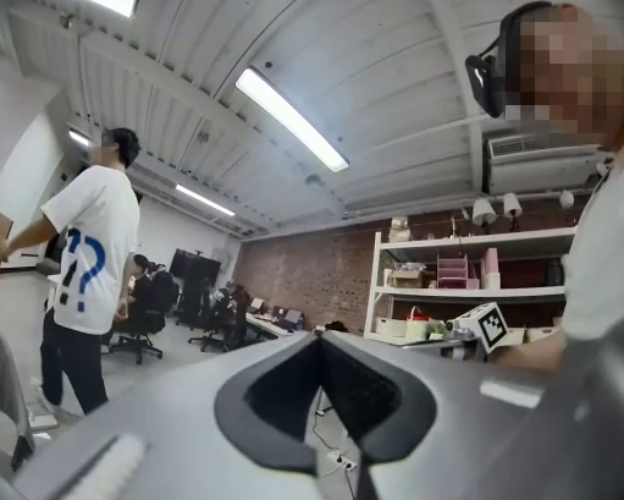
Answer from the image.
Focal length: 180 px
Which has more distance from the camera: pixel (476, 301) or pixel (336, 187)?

It would be pixel (336, 187).

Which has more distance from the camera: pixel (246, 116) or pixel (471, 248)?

It would be pixel (246, 116).

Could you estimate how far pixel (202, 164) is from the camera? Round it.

I'd estimate 2.7 metres.

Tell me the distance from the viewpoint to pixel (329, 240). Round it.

Depth: 3.2 metres.

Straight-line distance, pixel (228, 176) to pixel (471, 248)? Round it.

I get 3.5 metres.

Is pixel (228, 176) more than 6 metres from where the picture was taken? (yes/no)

No.

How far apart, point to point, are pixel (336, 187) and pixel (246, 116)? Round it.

Roughly 1.6 metres in a straight line.

